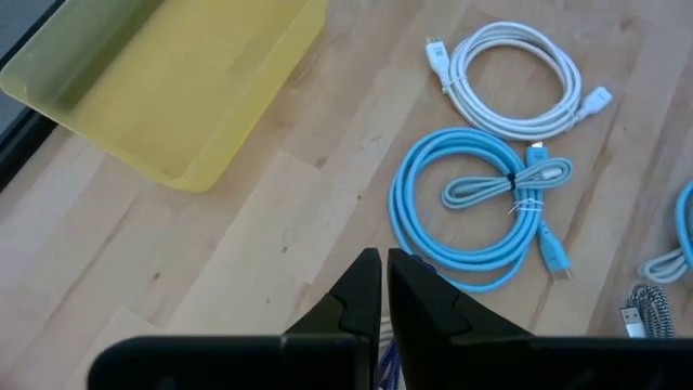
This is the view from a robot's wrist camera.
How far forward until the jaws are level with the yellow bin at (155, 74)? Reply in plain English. The remaining forward travel before the fingers are even with the yellow bin is 0.273 metres.
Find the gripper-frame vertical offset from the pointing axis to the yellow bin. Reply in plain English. For the arm to point straight at the yellow bin, its up/down shift in the gripper's own frame is 0.054 metres up.
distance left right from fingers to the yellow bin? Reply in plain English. Compared with the fingertips, the yellow bin sits off to the side by 0.206 metres left.
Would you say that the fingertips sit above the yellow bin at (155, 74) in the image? No.
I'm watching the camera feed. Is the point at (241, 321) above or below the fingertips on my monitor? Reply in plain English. In the camera image, the point at (241, 321) is below the fingertips.
